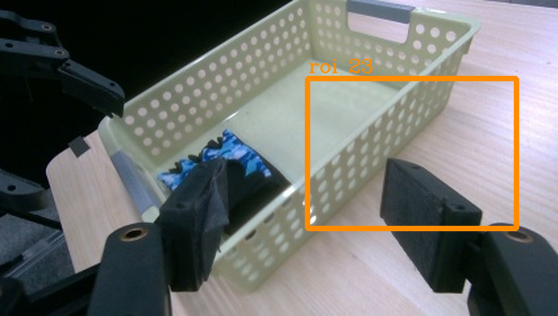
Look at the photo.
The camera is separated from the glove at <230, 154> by 28.3 cm.
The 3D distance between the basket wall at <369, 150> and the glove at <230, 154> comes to 13.3 cm.
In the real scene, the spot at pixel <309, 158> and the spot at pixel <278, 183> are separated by 5.6 cm, point to point.
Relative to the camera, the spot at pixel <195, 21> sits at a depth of 93.4 cm.
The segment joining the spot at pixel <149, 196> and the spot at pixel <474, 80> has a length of 33.4 cm.
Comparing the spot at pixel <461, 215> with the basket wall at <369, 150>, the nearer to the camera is the spot at pixel <461, 215>.
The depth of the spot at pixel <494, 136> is 25.3 cm.
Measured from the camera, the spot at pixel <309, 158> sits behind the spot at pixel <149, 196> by 8.8 cm.
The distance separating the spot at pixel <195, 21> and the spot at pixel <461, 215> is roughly 103.2 cm.
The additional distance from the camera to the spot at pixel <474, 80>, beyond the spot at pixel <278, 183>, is 5.4 cm.
